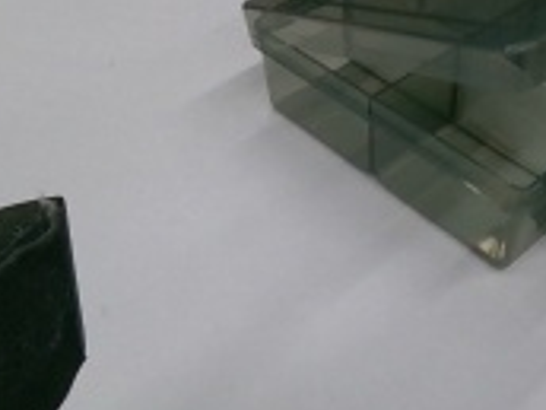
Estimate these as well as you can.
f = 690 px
depth margin the surface at <147, 141> over the surface at <353, 236> (metres) ... 0.047
nearer the camera, the surface at <42, 306> or the surface at <439, 239> ... surface at <42, 306>
the surface at <541, 90> vs the surface at <493, 392> nearer ... surface at <493, 392>
the surface at <398, 147> observed depth (metres) ... 0.230
the surface at <439, 239> → the surface at <147, 141> length (metres) ... 0.126
